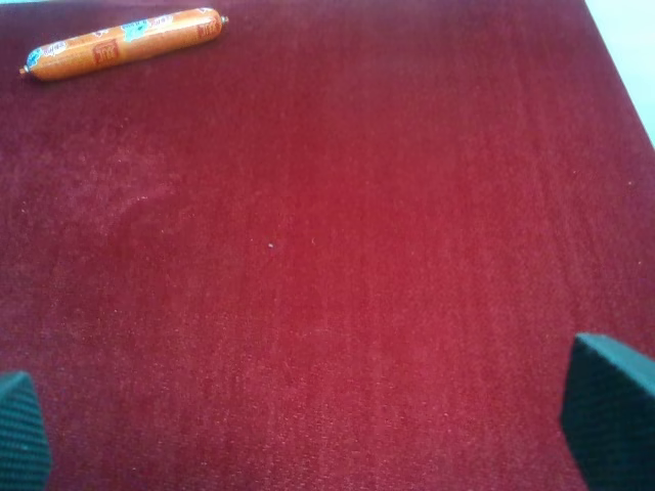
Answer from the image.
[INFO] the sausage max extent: 18.1 centimeters
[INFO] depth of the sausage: 54.5 centimeters
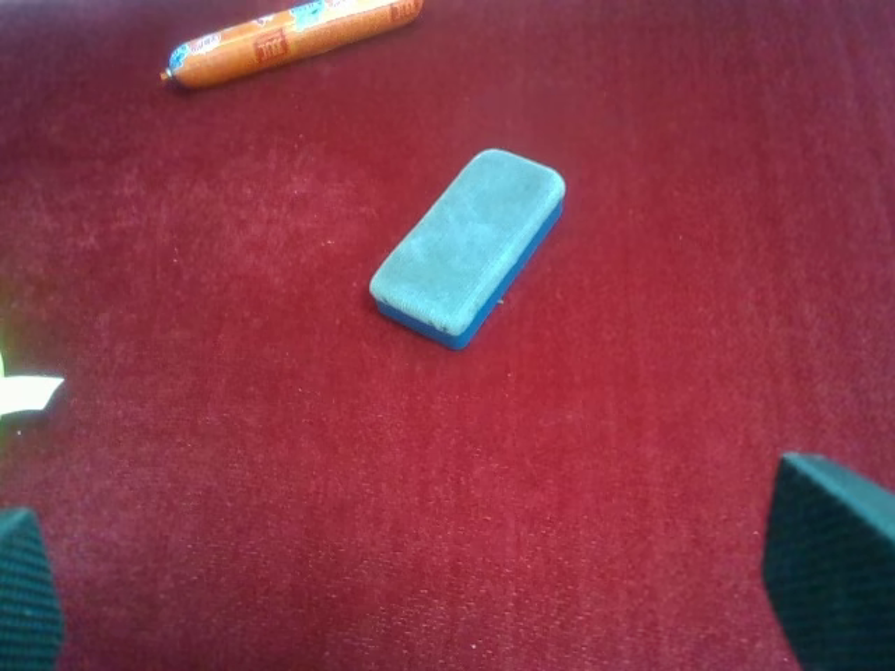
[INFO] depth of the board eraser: 43.3 centimeters
